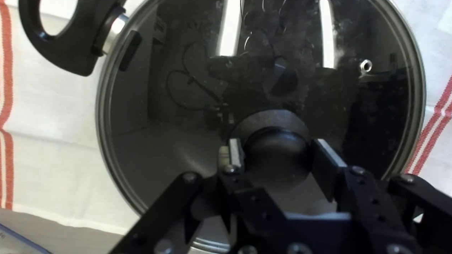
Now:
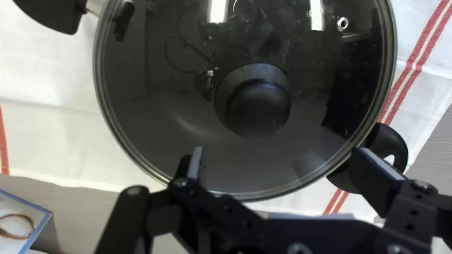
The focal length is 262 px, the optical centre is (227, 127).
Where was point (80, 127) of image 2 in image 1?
[89, 164]
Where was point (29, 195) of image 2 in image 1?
[30, 233]
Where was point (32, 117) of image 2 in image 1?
[41, 152]
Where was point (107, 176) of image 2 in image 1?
[111, 217]
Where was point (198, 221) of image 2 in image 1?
on the gripper
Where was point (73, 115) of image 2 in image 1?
[83, 151]
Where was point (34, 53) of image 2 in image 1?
[50, 89]
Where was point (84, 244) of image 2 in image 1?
out of view
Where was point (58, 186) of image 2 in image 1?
[60, 225]
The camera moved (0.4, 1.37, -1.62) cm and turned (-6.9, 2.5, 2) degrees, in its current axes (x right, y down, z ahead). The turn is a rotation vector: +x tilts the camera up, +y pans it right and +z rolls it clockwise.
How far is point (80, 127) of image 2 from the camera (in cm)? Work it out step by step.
In image 1: (89, 164)
Lens distortion: small
Without the rotation = (89, 164) rotated by (6.9, -2.5, -2) degrees = (77, 138)
Disparity in y = 138 − 127 = 11 px
Pixels from centre = 138 − 127 = 11 px
Depth = (focal length × move down − pixels from centre × move ahead) / disparity = (262 × 1.37 − 11 × (-1.62)) / 11 = (358.94 − (-17.82)) / 11 = 376.76 / 11 = 34.3 cm
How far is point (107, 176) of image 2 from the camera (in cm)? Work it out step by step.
In image 1: (111, 217)
Lens distortion: small
Without the rotation = (111, 217) rotated by (6.9, -2.5, -2) degrees = (104, 188)
Disparity in y = 188 − 176 = 12 px
Pixels from centre = 188 − 127 = 61 px
Depth = (focal length × move down − pixels from centre × move ahead) / disparity = (262 × 1.37 − 61 × (-1.62)) / 12 = (358.94 − (-98.82)) / 12 = 457.76 / 12 = 38.1 cm
